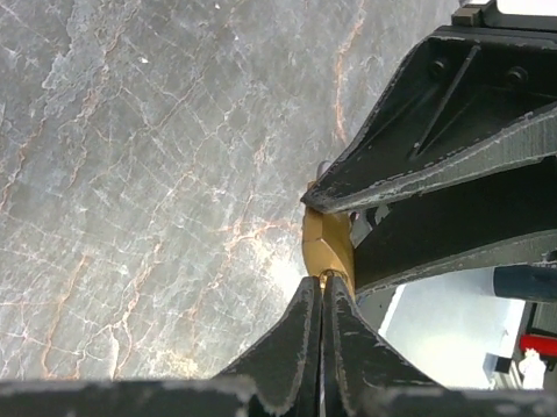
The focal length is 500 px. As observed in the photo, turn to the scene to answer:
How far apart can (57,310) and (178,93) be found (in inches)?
5.60

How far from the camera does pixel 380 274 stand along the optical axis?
181 millimetres

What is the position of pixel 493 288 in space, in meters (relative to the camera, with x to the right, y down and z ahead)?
(0.354, 0.132, 0.794)

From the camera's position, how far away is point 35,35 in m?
0.253

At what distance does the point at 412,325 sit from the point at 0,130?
464 millimetres

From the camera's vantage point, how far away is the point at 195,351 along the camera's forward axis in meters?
0.332

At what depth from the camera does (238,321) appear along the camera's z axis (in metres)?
0.361

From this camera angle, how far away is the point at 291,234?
403 mm

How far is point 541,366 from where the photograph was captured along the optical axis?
286.4cm

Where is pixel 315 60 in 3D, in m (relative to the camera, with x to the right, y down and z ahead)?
(0.032, -0.122, 0.420)

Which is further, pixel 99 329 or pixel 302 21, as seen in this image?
pixel 302 21

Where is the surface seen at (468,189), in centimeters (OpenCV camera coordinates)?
(7.5, -0.7, 19.2)

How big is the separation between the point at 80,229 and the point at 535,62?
226 millimetres

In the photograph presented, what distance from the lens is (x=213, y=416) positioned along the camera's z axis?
3.3 centimetres

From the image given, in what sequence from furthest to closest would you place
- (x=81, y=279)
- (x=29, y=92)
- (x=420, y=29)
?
(x=420, y=29) > (x=81, y=279) > (x=29, y=92)

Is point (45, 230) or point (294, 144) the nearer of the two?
point (45, 230)

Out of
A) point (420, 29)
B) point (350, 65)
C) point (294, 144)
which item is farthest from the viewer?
point (420, 29)

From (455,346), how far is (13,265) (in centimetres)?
59.1

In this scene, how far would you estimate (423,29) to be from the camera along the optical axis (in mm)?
573

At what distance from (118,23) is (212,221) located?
13.0 cm

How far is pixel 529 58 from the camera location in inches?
6.11

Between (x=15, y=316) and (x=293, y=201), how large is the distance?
0.702 feet

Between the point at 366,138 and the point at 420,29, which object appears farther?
the point at 420,29
